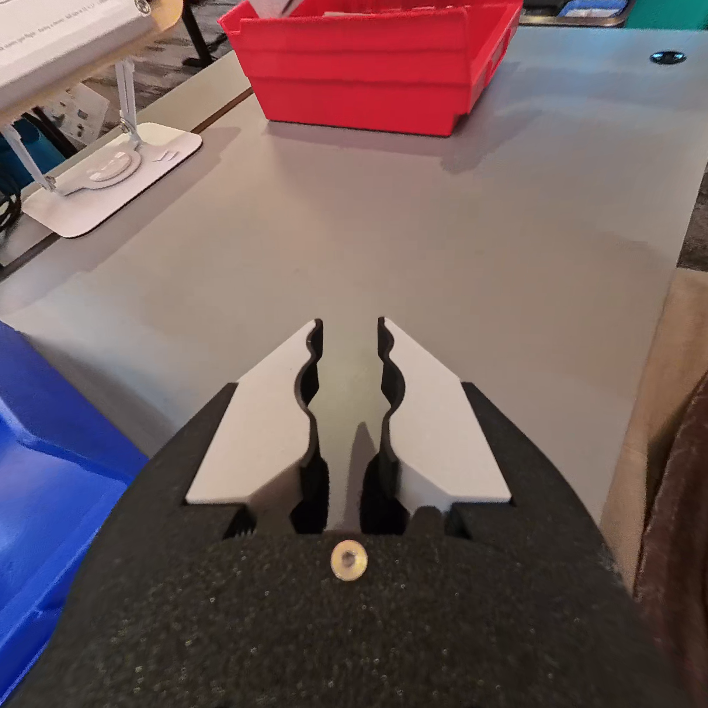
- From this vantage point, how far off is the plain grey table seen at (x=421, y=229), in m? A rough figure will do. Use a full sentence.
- Along the camera's viewing axis, the plain grey table seen at (x=421, y=229) is 0.28 metres out.
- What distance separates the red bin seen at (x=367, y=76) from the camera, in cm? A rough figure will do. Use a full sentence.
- The depth of the red bin seen at (x=367, y=76) is 32 centimetres.
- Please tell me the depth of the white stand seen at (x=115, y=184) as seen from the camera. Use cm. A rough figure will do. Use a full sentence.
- Seen from the camera, the white stand seen at (x=115, y=184) lies at a depth of 40 centimetres.
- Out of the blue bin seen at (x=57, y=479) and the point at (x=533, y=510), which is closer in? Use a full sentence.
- Of the blue bin seen at (x=57, y=479) and the point at (x=533, y=510), the shallower in depth is the point at (x=533, y=510).
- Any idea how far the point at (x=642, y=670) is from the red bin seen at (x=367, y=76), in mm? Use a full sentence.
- distance from the point at (x=642, y=670) to the red bin seen at (x=367, y=76) is roughly 437 millimetres
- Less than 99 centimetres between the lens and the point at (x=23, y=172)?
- No.
